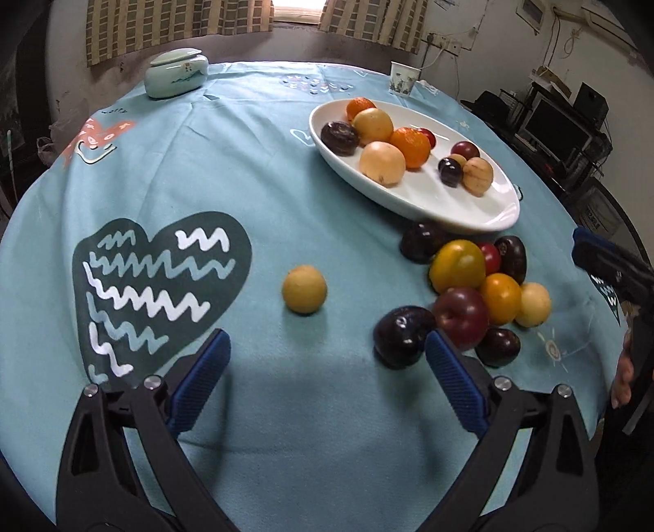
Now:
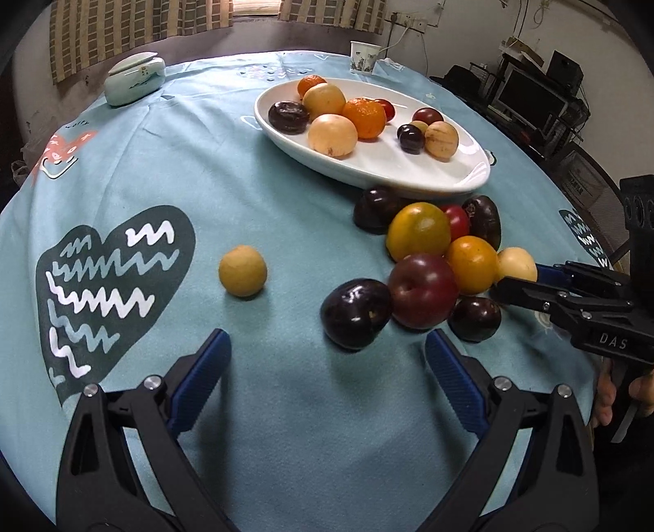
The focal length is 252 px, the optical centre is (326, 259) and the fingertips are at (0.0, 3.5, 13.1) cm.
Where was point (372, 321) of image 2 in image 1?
[420, 344]
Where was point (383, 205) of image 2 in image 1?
[430, 240]
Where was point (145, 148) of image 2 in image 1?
[191, 148]
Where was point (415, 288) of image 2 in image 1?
[456, 318]
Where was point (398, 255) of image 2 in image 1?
[440, 286]
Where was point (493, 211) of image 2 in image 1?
[522, 252]
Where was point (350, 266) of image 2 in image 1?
[397, 292]
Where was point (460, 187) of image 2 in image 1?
[493, 226]
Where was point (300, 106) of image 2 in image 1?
[351, 128]
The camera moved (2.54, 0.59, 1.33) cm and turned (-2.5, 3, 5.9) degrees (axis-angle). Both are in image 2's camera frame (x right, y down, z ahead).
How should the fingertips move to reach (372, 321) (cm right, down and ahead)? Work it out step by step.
Match in image 1: (420, 344)
Lens distortion: too large to triangulate
Depth by eye ≈ 10.9 cm
Right of the camera ≈ 2.1 cm
Down from the camera ≈ 2.8 cm
From the fingertips = (right, down, depth) − fingertips = (2.1, 2.8, 10.9) − (0.0, 3.5, 13.1) = (2.1, -0.7, -2.2) cm
If I closed now, would that point be between the fingertips? maybe
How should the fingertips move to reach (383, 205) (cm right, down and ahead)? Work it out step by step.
Match in image 1: (430, 240)
Lens distortion: too large to triangulate
Depth by eye ≈ 15.2 cm
Right of the camera ≈ 3.5 cm
Down from the camera ≈ -3.4 cm
From the fingertips = (right, down, depth) − fingertips = (3.5, -3.4, 15.2) − (0.0, 3.5, 13.1) = (3.5, -6.9, 2.1) cm
If I closed now, would that point be between the fingertips? no
